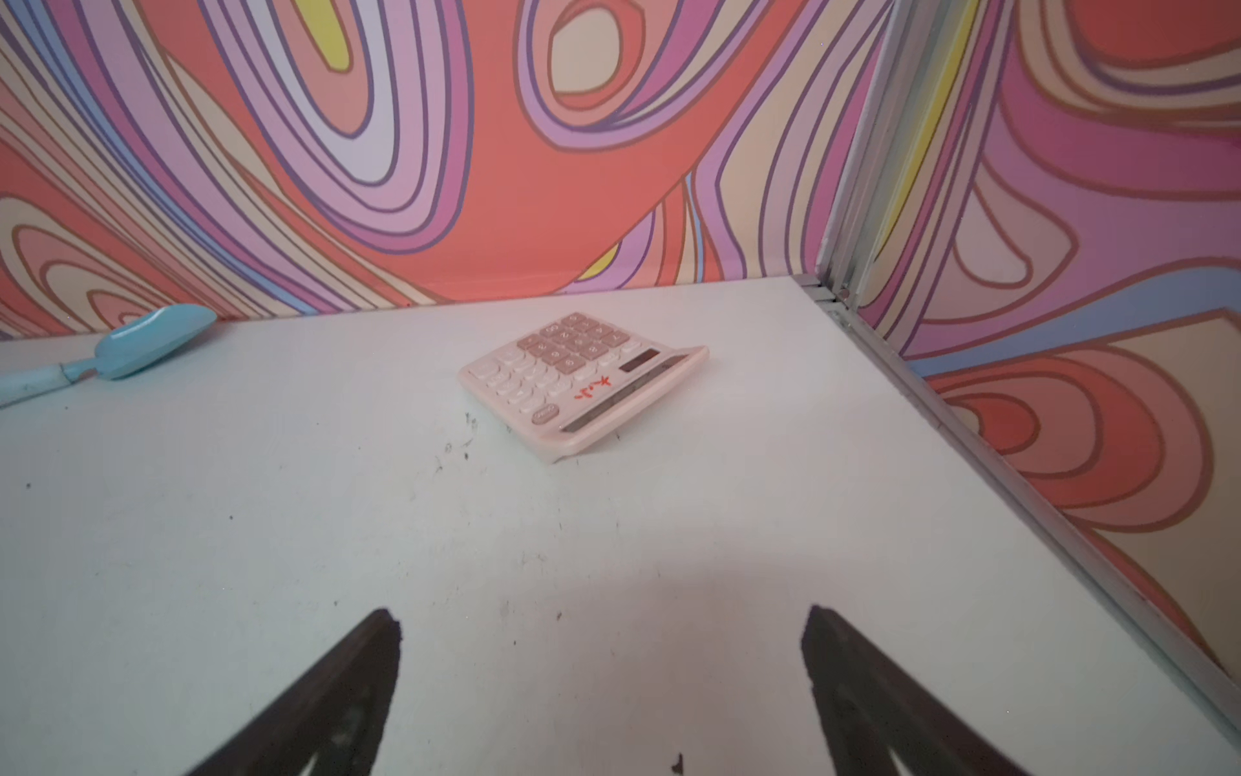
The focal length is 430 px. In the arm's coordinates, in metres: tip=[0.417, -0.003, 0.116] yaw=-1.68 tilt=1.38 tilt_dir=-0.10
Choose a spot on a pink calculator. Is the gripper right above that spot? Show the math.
Pink calculator: pixel (583, 383)
Where the gripper would land: below the image
Offset right in the image ~ -0.008 m
Offset up in the image ~ 0.179 m
Image right, in the arm's axes = (cos(yaw), sin(yaw)) = (cos(-1.68), sin(-1.68)) = (-0.109, -0.994)
Image up, in the arm's axes = (-sin(yaw), cos(yaw)) = (0.994, -0.109)
Move = offset right * image right + offset up * image up = -0.008 * (-0.109, -0.994) + 0.179 * (0.994, -0.109) = (0.179, -0.012) m
Target = tip + move = (0.417, -0.003) + (0.179, -0.012) = (0.596, -0.015) m
Length of the move = sqrt(0.179**2 + (-0.012)**2) = 0.179 m
Lined up (within 0.02 m)? 0.179 >= 0.02, so no
